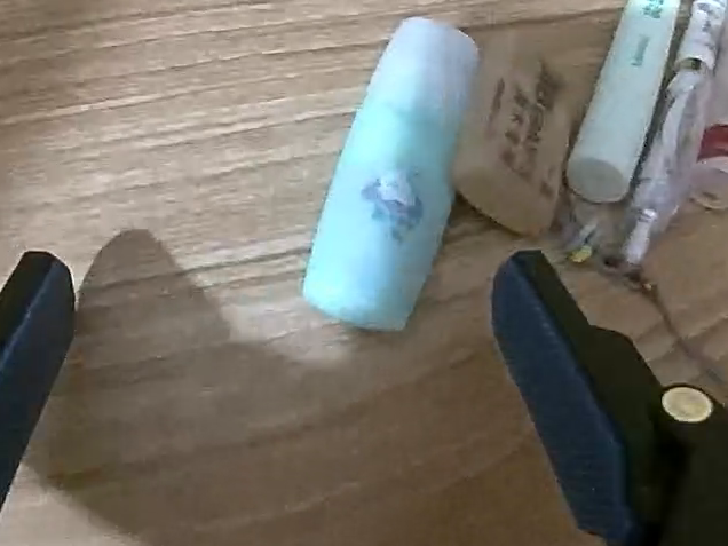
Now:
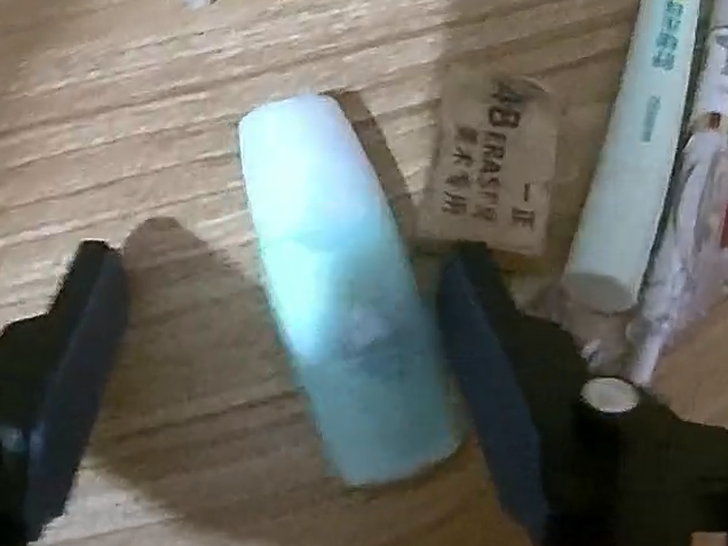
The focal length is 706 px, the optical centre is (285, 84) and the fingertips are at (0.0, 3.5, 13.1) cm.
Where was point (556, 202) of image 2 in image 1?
[559, 115]
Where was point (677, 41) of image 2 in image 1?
out of view
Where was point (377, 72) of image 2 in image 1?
[412, 3]
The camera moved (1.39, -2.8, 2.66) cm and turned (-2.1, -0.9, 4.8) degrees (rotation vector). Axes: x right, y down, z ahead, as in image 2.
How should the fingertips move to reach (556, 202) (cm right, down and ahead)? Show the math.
In image 1: (559, 115)
Lens distortion: noticeable, but triangulation still works here
With the camera's turn undone = (559, 115) rotated by (2.1, 0.9, -4.8) degrees = (572, 66)
Parallax in y = 66 - 202 = -136 px
Pixels from centre = 66 - 84 = -18 px
Depth = (focal length * move down - pixels from centre * move ahead) / parallax = (706 * (-2.8) - (-18) * 2.66) / (-136) = (-1976.8 - (-47.88)) / (-136) = -1928.92 / (-136) = 14.2 cm
Right of the camera ≈ 5.8 cm
Down from the camera ≈ 2.5 cm
Offset = (right, down, depth) - fingertips = (5.8, 2.5, 14.2) - (0.0, 3.5, 13.1) = (5.8, -1.0, 1.1) cm
Between the fingers? no
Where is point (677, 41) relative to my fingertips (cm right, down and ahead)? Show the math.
In image 1: out of view, so can't triangulate
Depth ≈ 14.2 cm
Right of the camera ≈ 8.9 cm
Down from the camera ≈ -1.0 cm
Offset = (right, down, depth) - fingertips = (8.9, -1.0, 14.2) - (0.0, 3.5, 13.1) = (8.9, -4.5, 1.1) cm
Between the fingers? no
